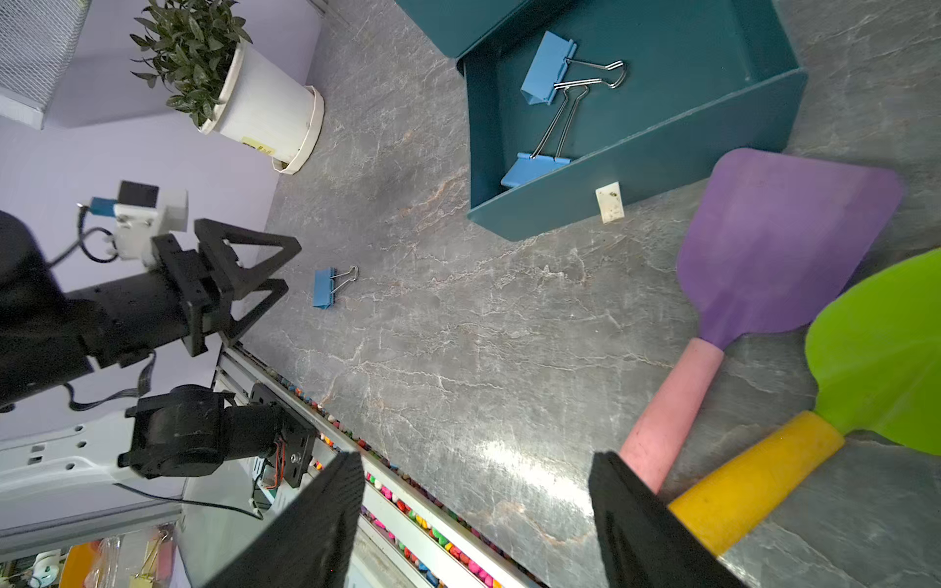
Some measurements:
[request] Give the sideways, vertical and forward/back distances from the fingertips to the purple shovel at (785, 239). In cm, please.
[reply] 16.1 cm to the right, 3.2 cm up, 10.2 cm forward
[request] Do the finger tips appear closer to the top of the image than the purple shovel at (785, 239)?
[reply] no
